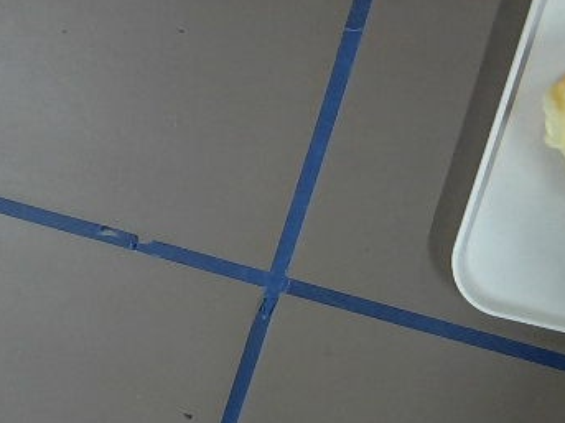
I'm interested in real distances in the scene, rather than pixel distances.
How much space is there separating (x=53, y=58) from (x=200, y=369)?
211 mm

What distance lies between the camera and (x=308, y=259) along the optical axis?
465mm

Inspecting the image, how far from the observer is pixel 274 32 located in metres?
0.43

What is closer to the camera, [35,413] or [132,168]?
[132,168]

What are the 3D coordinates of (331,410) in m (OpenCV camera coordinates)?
(0.031, 0.126, 0.488)

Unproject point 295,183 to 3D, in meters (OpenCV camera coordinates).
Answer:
(0.008, -0.016, 0.454)

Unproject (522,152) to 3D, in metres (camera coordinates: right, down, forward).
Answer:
(0.135, -0.033, 0.449)

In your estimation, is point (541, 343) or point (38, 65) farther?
point (541, 343)

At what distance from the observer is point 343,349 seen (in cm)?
47.9

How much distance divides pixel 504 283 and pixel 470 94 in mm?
114

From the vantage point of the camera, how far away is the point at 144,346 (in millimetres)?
478

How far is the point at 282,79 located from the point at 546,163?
15.6 cm

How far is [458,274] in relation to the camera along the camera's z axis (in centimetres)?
45.6

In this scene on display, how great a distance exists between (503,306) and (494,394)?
0.196 feet

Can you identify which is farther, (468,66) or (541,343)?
(541,343)

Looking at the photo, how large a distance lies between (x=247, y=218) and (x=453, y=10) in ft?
0.54

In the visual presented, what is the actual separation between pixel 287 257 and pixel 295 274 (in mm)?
12

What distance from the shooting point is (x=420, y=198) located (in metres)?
0.46

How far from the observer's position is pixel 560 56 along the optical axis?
43.6 cm

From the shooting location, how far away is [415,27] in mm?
434

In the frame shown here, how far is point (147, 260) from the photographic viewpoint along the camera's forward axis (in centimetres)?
46.4
